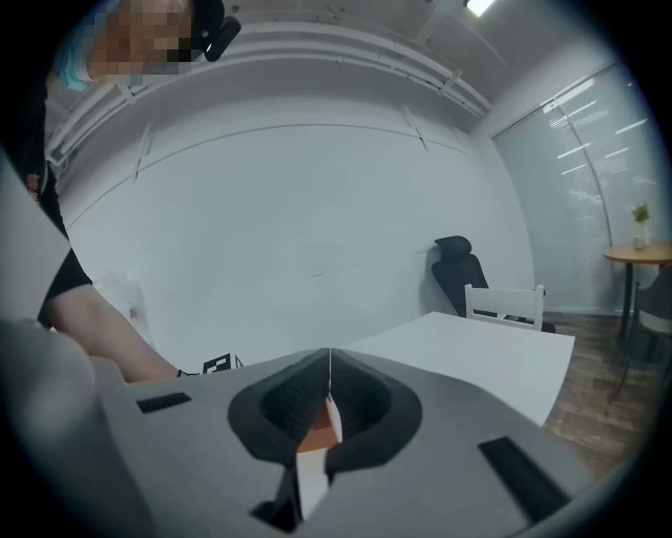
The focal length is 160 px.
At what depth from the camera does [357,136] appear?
1019 mm

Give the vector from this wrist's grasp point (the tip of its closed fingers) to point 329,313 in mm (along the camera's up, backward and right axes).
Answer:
(-196, -748, -28)

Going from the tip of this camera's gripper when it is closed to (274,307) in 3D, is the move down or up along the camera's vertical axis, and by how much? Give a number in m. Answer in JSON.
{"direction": "down", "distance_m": 0.151}

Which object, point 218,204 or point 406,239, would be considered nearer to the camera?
point 218,204

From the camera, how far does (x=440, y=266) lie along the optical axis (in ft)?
3.084

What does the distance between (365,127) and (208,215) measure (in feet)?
4.410

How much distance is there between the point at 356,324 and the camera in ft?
2.908

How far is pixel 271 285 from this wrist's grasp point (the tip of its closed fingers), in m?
0.766

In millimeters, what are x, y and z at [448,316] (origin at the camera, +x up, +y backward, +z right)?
(-213, -597, 499)

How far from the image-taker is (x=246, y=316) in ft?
2.468

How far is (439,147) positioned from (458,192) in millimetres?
555

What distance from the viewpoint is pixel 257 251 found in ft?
2.604

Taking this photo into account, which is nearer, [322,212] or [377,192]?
[322,212]

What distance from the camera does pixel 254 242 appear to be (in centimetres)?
79.3

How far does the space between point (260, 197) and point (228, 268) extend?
0.439 metres

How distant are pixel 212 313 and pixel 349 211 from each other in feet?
3.192

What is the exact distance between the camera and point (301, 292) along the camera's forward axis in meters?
0.831

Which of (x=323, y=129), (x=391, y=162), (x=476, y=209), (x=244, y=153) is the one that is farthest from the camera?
(x=476, y=209)

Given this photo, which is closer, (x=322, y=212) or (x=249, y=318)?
(x=249, y=318)

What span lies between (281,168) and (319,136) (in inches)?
15.99

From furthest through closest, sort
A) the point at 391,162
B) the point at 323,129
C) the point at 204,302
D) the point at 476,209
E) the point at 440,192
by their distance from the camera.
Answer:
the point at 476,209 > the point at 440,192 > the point at 391,162 > the point at 323,129 > the point at 204,302

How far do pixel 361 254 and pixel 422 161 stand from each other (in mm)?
1105

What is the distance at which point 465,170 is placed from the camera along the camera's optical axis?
134.7 cm

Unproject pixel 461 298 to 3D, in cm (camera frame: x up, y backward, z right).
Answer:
(-19.1, -83.7, 79.2)

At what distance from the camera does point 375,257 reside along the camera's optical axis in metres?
0.951

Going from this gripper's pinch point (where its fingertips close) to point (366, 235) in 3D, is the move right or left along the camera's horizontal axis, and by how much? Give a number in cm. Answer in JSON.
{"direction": "right", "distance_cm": 20.0}

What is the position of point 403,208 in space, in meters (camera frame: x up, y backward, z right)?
(0.428, -1.042, 0.487)
